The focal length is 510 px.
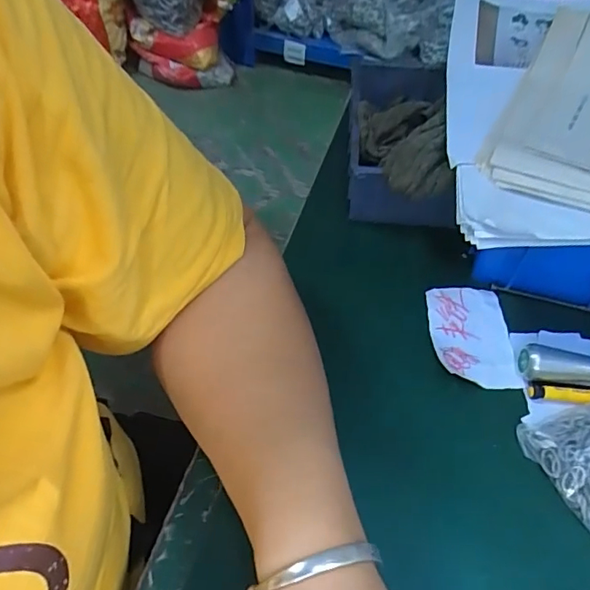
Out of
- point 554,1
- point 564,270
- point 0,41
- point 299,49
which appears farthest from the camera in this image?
point 299,49

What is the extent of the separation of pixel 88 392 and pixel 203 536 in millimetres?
100

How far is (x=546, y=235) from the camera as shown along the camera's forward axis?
0.853 feet

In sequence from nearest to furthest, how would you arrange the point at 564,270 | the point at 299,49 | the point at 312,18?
the point at 564,270, the point at 312,18, the point at 299,49

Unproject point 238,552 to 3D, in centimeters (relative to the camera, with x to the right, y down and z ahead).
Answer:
(-2.8, 12.8, 24.4)

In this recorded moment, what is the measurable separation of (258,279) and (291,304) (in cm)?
2.2

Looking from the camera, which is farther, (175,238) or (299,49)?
(299,49)

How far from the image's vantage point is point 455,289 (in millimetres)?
349

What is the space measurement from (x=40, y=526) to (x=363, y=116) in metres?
0.328

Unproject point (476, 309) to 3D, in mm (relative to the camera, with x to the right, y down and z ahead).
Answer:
(122, 10, 341)

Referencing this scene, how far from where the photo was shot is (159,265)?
21.6cm

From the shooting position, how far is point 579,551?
0.822 ft

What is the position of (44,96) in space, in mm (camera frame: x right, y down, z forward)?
(-76, -60, 159)

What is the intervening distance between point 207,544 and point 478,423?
167 millimetres

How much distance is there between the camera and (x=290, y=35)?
7.485 ft

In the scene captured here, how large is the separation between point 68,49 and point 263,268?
0.129 metres

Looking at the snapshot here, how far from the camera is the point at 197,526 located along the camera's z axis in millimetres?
254

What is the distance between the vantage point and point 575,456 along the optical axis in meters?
0.268

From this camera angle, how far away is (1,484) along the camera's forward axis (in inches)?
6.10

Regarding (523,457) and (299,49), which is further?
(299,49)

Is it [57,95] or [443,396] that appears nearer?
[57,95]

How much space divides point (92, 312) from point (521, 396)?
24.7cm

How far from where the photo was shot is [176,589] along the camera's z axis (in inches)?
9.24
